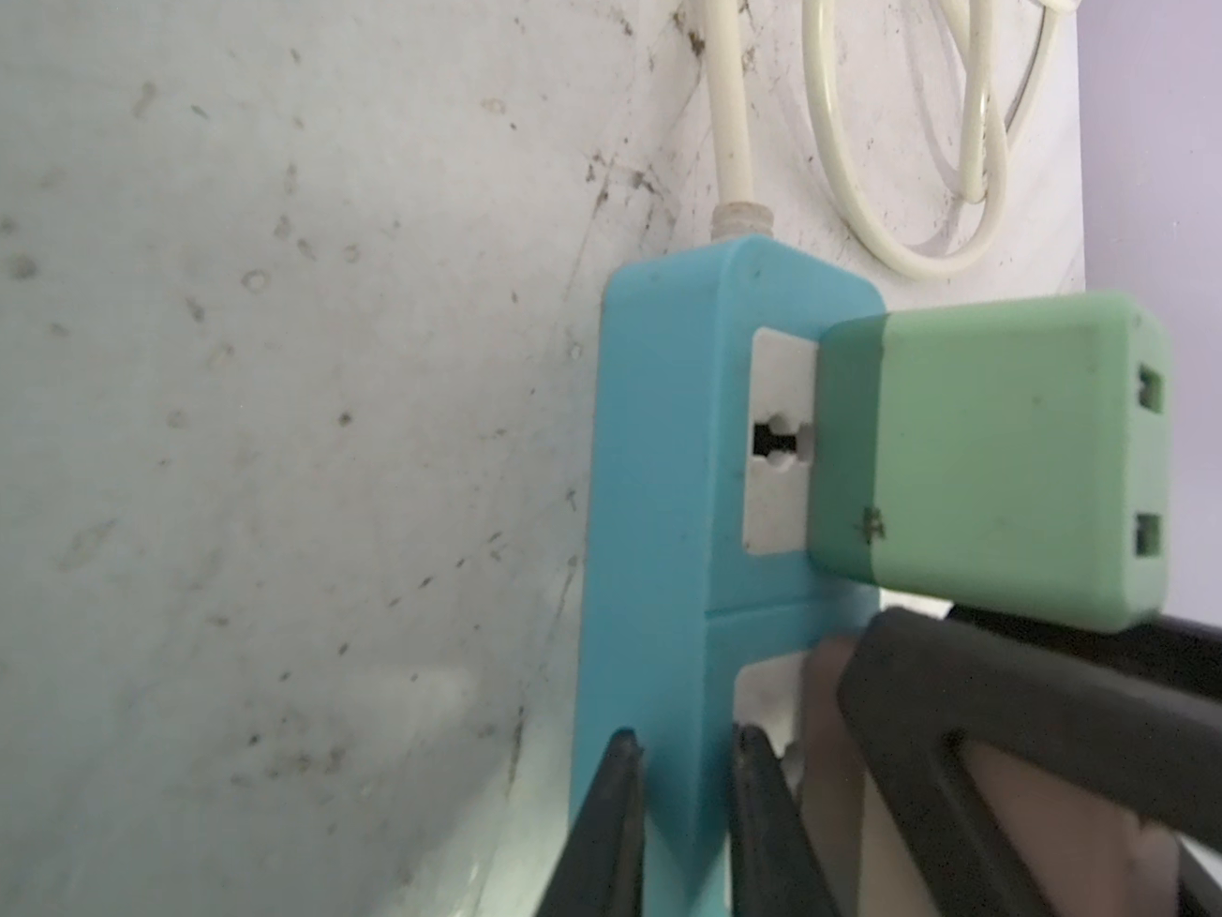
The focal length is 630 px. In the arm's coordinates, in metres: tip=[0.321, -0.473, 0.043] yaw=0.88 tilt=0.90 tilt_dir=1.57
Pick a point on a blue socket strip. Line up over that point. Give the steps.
Blue socket strip: pixel (659, 458)
Where the gripper would land: (683, 773)
Gap right in the image ~ 0.000 m
Gap up in the image ~ 0.044 m
Image right, in the arm's axes = (cos(yaw), sin(yaw)) = (cos(0.88), sin(0.88)) = (0.637, 0.771)
Image up, in the arm's axes = (-sin(yaw), cos(yaw)) = (-0.771, 0.637)
Move = gap right * image right + gap up * image up = 0.000 * (0.637, 0.771) + 0.044 * (-0.771, 0.637) = (-0.034, 0.028) m
Goal = tip + move = (0.321, -0.473) + (-0.034, 0.028) = (0.287, -0.445) m
Length of the move = sqrt((-0.034)**2 + 0.028**2) = 0.044 m
Already lined up (within 0.02 m)? 0.044 >= 0.02, so no
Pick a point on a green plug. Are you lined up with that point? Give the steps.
Green plug: pixel (991, 458)
Where the gripper would land: (683, 773)
Gap right in the image ~ 0.024 m
Gap up in the image ~ 0.045 m
Image right, in the arm's axes = (cos(yaw), sin(yaw)) = (cos(0.88), sin(0.88)) = (0.637, 0.771)
Image up, in the arm's axes = (-sin(yaw), cos(yaw)) = (-0.771, 0.637)
Move = gap right * image right + gap up * image up = 0.024 * (0.637, 0.771) + 0.045 * (-0.771, 0.637) = (-0.019, 0.047) m
Goal = tip + move = (0.321, -0.473) + (-0.019, 0.047) = (0.302, -0.426) m
Length of the move = sqrt((-0.019)**2 + 0.047**2) = 0.051 m
Lined up (within 0.02 m)? 0.051 >= 0.02, so no
